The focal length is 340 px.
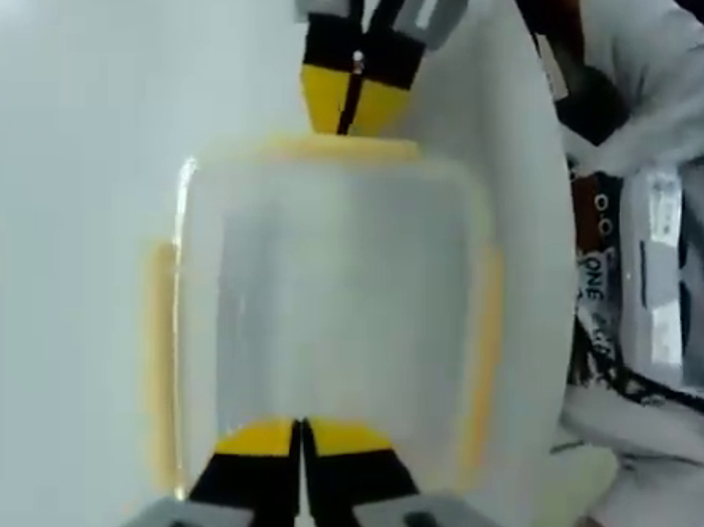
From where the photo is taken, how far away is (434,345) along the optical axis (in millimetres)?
215

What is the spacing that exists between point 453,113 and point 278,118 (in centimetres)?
13.0

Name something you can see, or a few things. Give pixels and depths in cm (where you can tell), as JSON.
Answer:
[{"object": "clear storage box", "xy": [329, 311]}, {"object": "white bench", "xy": [19, 280], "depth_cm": 16.2}]

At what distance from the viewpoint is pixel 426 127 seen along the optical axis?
22.4 cm

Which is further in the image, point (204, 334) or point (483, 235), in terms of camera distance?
point (483, 235)

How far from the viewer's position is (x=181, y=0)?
0.650 ft

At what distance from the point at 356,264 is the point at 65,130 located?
0.250 m

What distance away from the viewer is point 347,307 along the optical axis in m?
0.206

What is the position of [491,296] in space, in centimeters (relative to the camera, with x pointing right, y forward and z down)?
(10.1, 22.5, 2.3)

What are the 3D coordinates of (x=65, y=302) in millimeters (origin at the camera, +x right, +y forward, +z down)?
(-199, 171, 28)

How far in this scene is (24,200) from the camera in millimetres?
166

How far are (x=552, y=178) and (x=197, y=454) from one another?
1.135 feet

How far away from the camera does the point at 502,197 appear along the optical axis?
232 mm

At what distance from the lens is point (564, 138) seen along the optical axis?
448 mm

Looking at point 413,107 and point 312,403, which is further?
point 413,107

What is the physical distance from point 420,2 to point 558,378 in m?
0.282

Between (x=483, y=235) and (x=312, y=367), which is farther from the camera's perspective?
(x=483, y=235)

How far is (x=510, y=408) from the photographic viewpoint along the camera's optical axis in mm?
225
